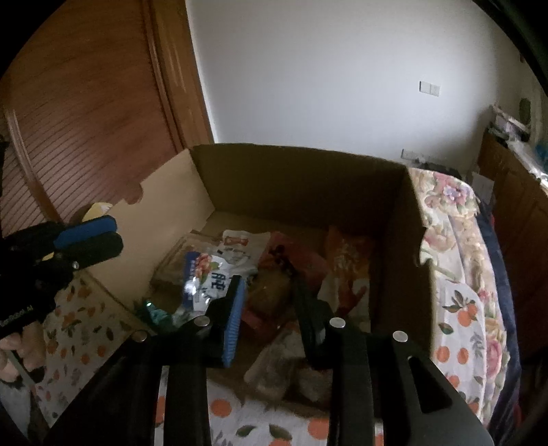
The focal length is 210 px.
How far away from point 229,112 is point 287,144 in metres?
0.641

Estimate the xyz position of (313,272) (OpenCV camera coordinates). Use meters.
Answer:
(0.048, 0.048, 0.217)

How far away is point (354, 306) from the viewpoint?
200mm

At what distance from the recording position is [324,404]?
13.8cm

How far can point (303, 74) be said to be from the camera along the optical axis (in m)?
1.319

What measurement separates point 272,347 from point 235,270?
10.1 centimetres

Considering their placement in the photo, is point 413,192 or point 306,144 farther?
point 306,144

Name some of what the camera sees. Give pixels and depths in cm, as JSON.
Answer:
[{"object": "silver-blue packet", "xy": [205, 278], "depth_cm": 21.9}]

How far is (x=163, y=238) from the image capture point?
0.273m

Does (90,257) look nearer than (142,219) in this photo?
Yes

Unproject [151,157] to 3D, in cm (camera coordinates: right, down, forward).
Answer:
(-53.4, -31.9, 82.6)

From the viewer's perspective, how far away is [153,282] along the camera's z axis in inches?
9.97

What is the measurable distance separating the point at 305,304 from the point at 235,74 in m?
1.975

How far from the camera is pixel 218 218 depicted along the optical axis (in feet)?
1.151

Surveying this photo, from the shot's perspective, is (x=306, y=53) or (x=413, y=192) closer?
(x=413, y=192)

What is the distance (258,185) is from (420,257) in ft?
0.744

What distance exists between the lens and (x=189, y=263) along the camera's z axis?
221 mm

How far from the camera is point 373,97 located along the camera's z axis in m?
1.246
